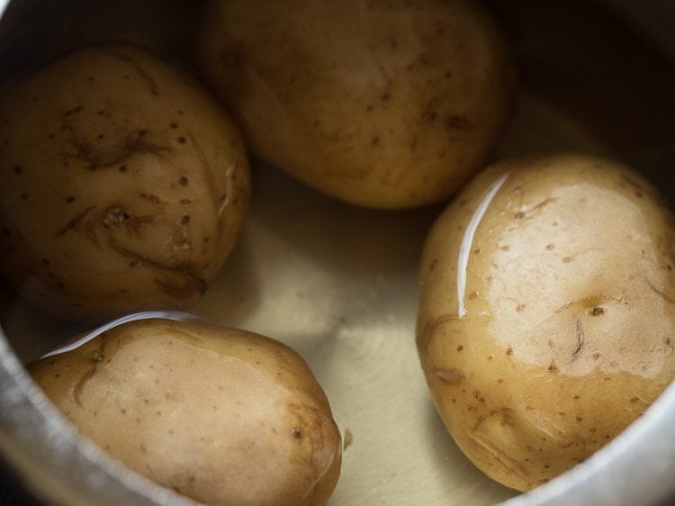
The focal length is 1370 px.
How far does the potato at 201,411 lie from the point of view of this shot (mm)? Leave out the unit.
338
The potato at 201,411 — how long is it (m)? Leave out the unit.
0.080
